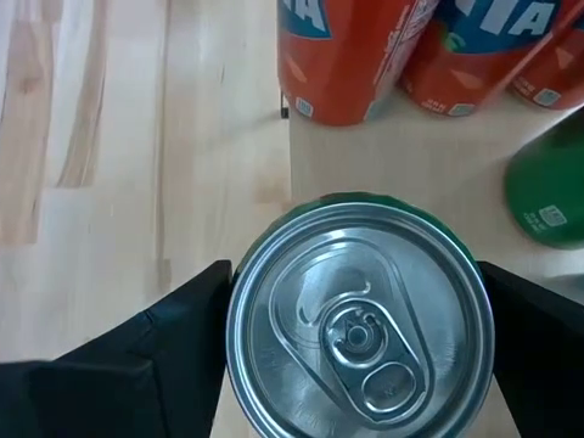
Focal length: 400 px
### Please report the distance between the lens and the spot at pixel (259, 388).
About 8.4 cm.

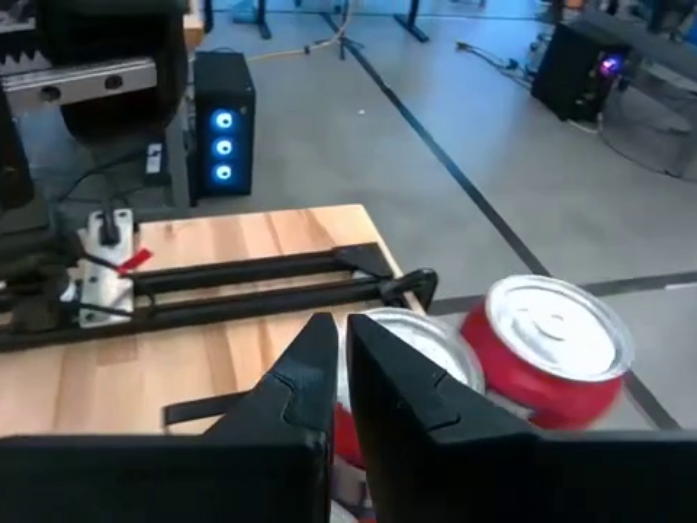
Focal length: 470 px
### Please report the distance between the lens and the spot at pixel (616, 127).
About 305.1 cm.

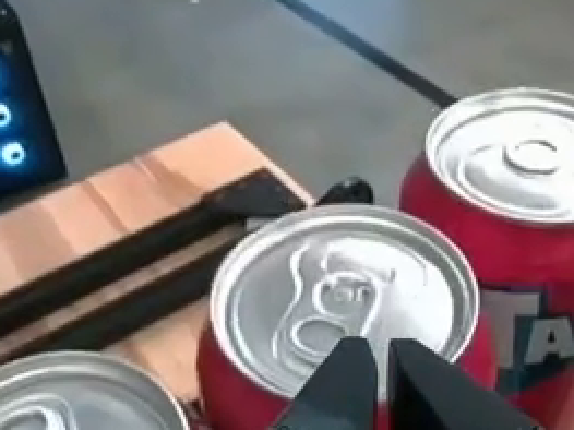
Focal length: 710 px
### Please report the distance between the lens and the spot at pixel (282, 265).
About 14.9 cm.

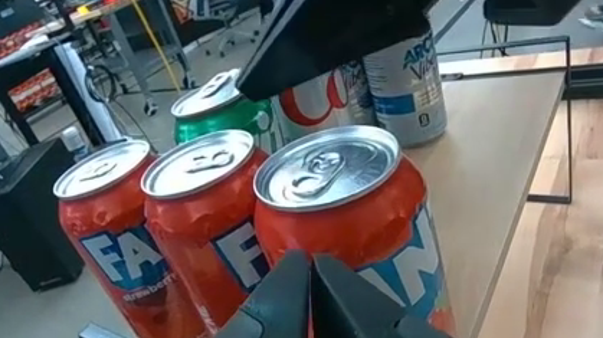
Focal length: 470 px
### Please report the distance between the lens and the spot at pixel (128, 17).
About 410.8 cm.

